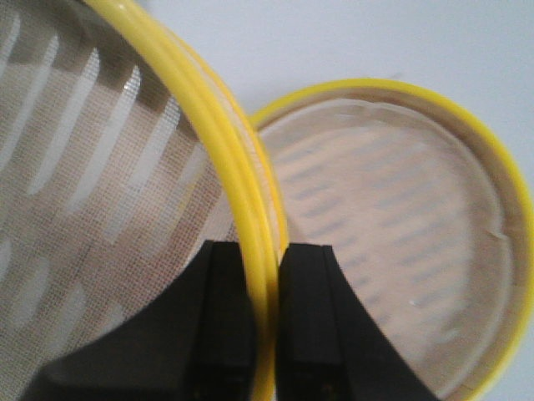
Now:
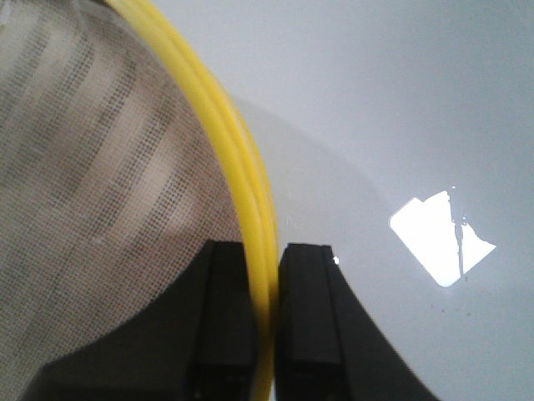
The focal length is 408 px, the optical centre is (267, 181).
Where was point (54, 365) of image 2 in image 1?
on the gripper
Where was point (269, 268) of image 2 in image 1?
moved
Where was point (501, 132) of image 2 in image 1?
out of view
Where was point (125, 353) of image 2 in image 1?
on the gripper
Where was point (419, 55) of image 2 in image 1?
out of view
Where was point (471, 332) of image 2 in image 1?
out of view
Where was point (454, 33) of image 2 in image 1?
out of view
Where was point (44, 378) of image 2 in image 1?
on the gripper
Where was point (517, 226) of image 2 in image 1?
out of view
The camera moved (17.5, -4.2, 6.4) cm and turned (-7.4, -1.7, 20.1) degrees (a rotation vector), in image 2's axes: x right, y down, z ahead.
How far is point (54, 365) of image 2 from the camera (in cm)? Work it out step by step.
In image 1: it moves with the camera, so can't triangulate
Depth ~ 6.4 cm
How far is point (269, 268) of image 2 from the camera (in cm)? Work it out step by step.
In image 1: it moved, so can't triangulate
Depth ~ 9.6 cm
